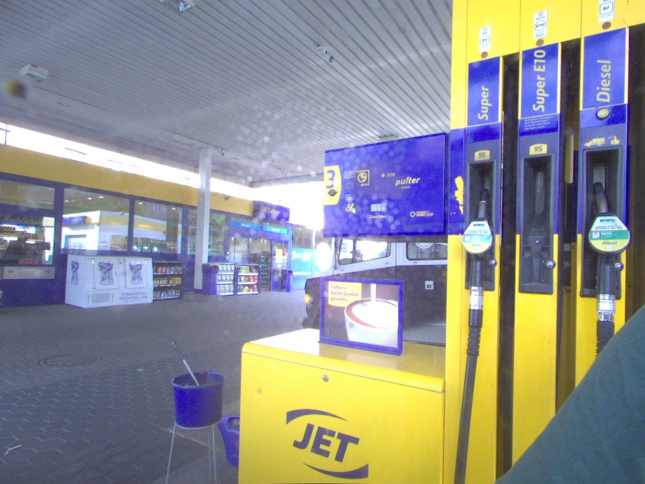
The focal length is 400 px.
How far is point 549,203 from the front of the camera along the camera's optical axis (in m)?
1.10

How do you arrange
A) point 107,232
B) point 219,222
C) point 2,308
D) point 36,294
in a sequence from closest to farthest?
1. point 2,308
2. point 36,294
3. point 107,232
4. point 219,222

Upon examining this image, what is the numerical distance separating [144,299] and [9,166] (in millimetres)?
4194

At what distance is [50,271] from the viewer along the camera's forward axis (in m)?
9.48

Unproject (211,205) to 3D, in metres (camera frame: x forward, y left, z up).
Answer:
(12.61, 3.59, 1.12)

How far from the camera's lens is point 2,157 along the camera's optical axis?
28.1 ft

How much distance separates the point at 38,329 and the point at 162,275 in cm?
506

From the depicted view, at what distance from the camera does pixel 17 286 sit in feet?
29.2

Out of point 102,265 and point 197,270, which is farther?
point 197,270

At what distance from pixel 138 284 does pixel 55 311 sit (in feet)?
6.87

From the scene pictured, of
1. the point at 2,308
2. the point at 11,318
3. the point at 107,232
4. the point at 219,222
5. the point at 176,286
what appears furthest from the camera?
the point at 219,222

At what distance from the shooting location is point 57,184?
959cm

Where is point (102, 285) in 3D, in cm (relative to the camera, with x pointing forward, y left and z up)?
(954, 538, -102)

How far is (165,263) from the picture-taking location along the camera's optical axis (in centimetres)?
1210

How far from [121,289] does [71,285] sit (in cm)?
111

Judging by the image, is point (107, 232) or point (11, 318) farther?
point (107, 232)

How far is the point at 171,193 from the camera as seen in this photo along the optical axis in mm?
12236

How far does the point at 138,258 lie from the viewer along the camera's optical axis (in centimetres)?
1047

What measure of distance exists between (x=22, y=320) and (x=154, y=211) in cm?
790

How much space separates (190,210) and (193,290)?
2.54 m

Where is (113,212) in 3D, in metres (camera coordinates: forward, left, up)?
(15.56, 8.30, 1.12)

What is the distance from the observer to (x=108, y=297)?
9679 mm

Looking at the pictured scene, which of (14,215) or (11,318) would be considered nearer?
(11,318)
